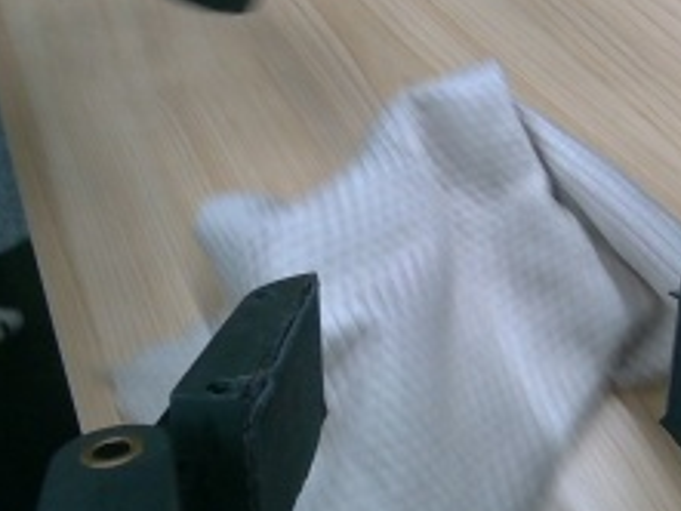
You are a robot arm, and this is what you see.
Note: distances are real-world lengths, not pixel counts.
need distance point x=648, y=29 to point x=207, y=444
It comes to 22.8 centimeters.
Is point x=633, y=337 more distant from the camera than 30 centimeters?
nope
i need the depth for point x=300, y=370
It's about 8.4 centimeters away.
